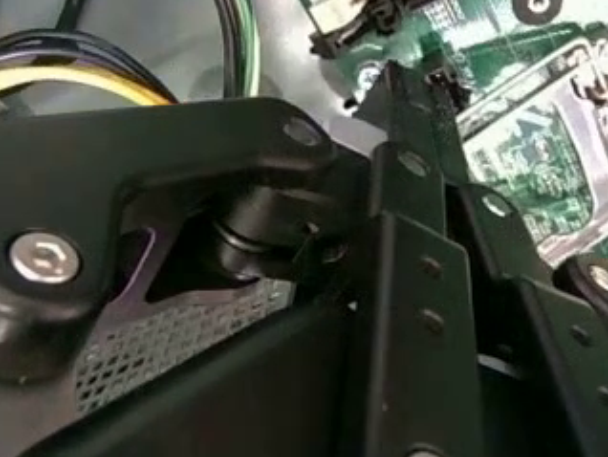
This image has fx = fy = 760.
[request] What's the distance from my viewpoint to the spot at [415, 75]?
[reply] 16.0cm from the camera.
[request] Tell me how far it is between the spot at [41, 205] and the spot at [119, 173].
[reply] Around 1.2cm, point to point.
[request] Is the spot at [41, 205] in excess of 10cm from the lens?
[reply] No.
